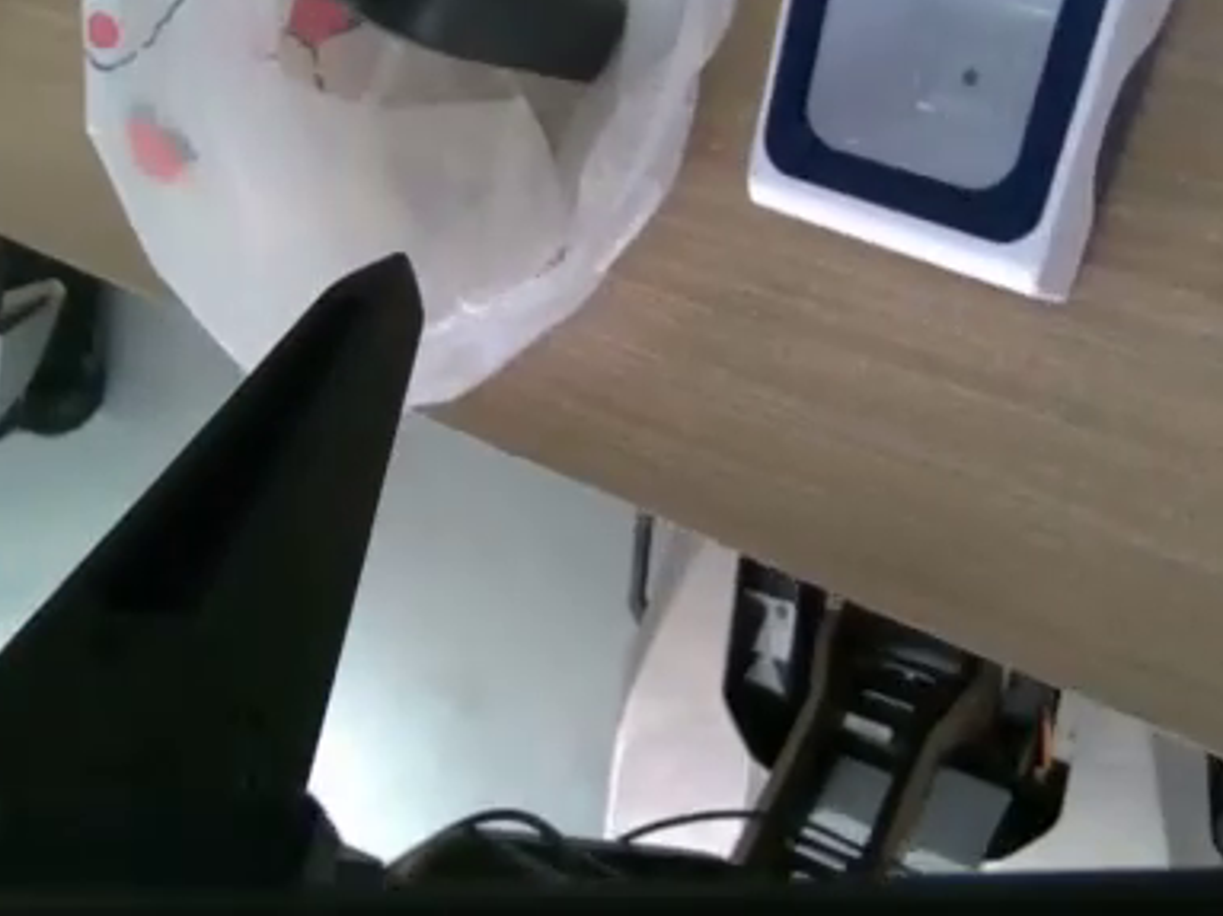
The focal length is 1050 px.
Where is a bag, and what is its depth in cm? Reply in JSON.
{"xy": [314, 148], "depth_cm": 41.8}
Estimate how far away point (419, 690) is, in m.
1.586
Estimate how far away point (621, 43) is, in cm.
38.1
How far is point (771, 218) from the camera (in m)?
0.365
